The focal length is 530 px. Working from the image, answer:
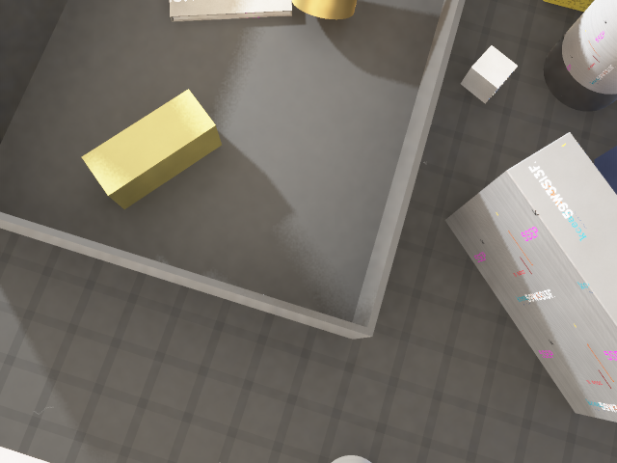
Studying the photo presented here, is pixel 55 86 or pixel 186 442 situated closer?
pixel 186 442

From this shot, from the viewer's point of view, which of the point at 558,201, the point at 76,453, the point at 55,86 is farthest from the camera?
the point at 55,86

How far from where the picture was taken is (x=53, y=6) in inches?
21.69

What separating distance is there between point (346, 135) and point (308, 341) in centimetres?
21.4

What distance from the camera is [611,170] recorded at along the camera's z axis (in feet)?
1.73

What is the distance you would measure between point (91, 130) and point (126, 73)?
0.235 feet

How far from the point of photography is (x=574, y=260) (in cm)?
37.5

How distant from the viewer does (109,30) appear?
56.6 centimetres

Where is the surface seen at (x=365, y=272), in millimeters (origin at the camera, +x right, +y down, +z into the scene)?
(56, 40, 521)

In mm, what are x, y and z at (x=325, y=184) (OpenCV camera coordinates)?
(17, -48, 539)

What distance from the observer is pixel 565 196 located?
0.39 meters

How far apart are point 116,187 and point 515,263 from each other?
1.173ft

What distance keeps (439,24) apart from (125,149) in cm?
34.7

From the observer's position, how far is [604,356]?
15.81 inches

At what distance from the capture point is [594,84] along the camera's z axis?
1.718 feet

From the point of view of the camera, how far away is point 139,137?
19.30 inches

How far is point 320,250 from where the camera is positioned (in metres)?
0.52

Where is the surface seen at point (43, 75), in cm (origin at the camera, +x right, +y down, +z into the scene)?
(-27.6, -16.2, 55.2)

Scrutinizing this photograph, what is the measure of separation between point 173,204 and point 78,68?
0.590 feet

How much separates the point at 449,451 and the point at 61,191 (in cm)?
45.0

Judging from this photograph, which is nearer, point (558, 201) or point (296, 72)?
point (558, 201)

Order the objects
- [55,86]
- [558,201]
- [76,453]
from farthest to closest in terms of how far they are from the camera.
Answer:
[55,86], [76,453], [558,201]
